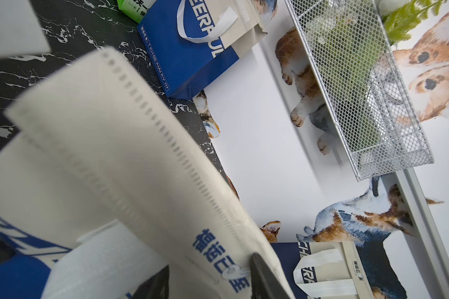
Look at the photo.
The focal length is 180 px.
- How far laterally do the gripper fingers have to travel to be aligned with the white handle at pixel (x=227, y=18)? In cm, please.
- 3.2 cm to the right
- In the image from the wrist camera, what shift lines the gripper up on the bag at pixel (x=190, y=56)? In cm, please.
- 5.2 cm to the left, then 10.5 cm up
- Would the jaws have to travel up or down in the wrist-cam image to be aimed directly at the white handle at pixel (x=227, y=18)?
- up
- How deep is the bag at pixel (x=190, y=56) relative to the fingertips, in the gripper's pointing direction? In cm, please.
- approximately 42.1 cm
